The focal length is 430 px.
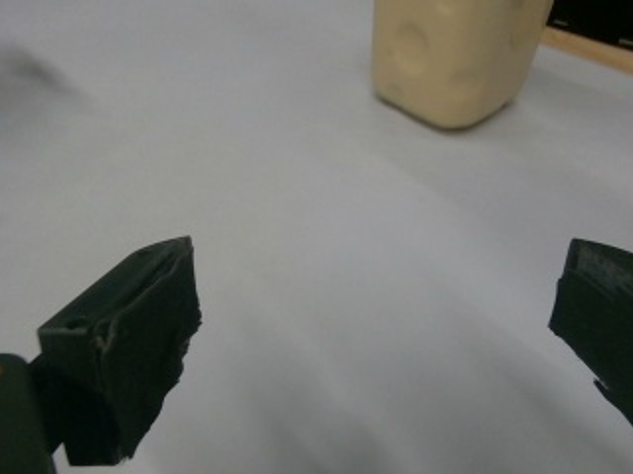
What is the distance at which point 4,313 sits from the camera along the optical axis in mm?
184

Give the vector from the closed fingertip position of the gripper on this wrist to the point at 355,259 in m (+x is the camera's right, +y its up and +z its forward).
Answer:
(0.005, -0.004, 0.086)

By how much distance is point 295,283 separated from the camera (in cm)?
19.0

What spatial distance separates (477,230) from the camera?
209 mm

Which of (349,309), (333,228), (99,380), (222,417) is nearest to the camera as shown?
(99,380)

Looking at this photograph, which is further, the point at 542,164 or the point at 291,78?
the point at 291,78

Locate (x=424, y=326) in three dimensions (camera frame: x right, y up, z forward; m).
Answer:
(0.044, -0.036, 0.173)

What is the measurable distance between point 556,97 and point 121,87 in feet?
1.022

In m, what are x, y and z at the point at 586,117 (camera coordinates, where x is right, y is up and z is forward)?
(0.179, 0.079, 0.277)

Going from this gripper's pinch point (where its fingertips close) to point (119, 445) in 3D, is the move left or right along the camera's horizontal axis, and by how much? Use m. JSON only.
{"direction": "left", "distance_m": 0.043}

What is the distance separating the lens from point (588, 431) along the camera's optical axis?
0.467ft

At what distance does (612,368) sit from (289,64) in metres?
0.315

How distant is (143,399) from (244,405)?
0.292 ft

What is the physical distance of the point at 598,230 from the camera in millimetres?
207

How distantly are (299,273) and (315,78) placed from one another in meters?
0.186

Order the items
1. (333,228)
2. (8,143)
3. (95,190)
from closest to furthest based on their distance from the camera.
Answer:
(333,228) → (95,190) → (8,143)

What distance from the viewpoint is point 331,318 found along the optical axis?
17.7 cm

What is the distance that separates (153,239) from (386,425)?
0.448ft

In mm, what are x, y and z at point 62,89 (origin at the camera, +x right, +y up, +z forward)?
(-184, 107, 316)

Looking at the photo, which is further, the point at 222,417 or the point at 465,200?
the point at 465,200

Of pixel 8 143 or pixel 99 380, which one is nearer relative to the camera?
pixel 99 380

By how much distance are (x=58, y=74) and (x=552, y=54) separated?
39.2cm

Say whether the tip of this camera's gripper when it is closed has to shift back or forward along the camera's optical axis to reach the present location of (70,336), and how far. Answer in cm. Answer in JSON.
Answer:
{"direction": "back", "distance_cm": 5.3}

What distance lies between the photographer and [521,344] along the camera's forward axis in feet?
0.543

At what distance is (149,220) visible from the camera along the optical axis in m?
0.220

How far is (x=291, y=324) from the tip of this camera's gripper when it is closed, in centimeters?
7.4

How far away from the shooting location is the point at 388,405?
5.95 inches
